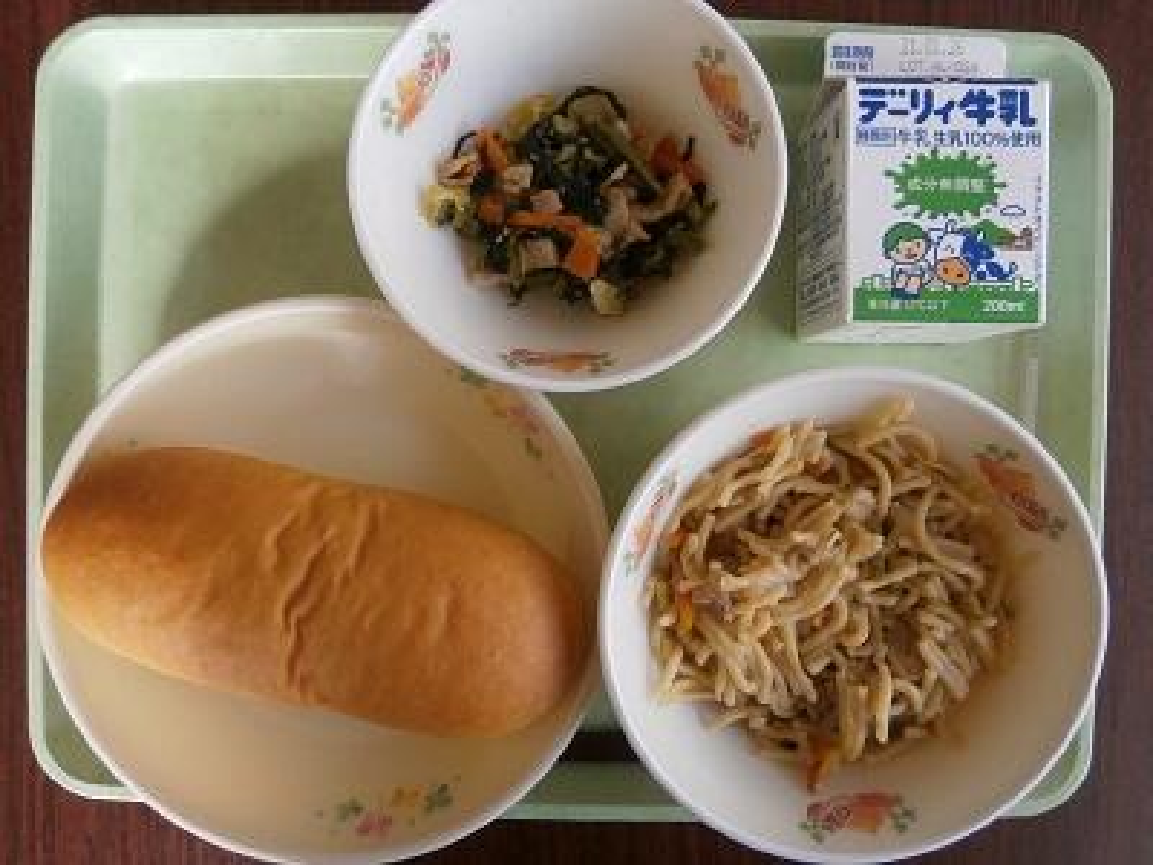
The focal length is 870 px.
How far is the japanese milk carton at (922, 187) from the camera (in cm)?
27.4
